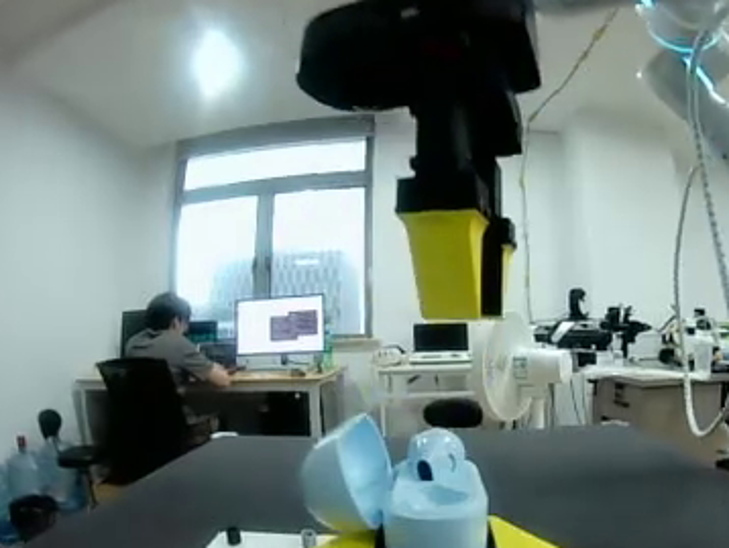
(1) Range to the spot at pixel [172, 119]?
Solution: About 2.69 m
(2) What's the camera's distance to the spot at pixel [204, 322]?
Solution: About 2.84 m
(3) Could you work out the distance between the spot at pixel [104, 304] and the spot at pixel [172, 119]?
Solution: About 1.32 m
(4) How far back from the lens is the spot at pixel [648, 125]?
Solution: About 2.55 m
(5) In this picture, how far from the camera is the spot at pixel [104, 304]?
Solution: About 2.53 m
